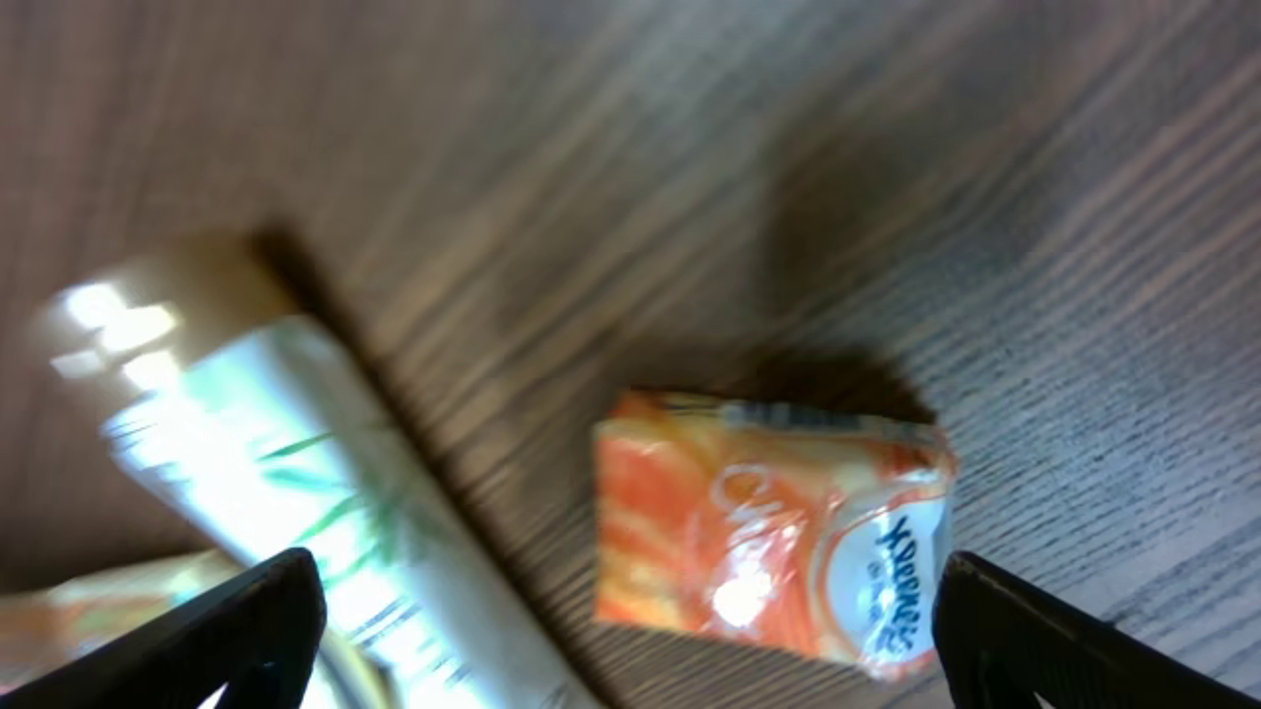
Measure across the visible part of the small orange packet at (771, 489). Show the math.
Physical size ≈ 5.2 cm
Endpoints: (750, 642), (784, 404)
Size in pixels = √((784 − 750)² + (642 − 404)²) = 240 px
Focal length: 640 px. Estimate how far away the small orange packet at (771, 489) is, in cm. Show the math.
Depth = focal length × physical size / size in pixels = 640 × 5.2 / 240 = 13.9 cm
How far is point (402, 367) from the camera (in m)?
0.177
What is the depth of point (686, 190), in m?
0.144
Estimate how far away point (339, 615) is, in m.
0.153
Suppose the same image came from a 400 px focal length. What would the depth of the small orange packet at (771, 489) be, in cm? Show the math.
Depth = focal length × physical size / size in pixels = 400 × 5.2 / 240 = 8.7 cm
